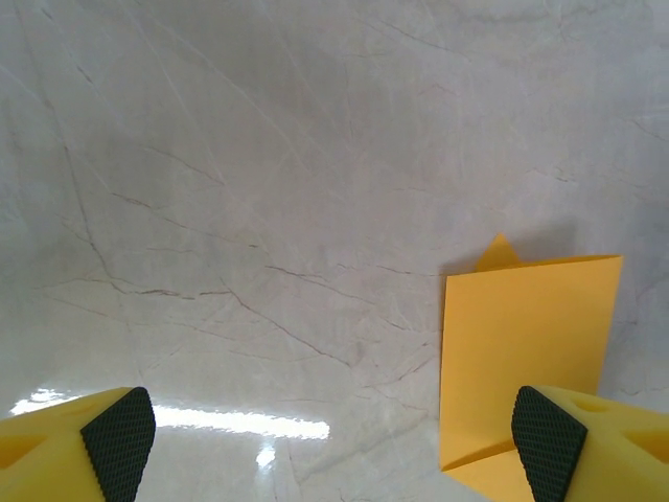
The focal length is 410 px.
### Forward gap along the gripper's axis between gripper tips and the paper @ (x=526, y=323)?
10.3 centimeters.

### In this picture, the paper is left of the gripper or right?
Right.

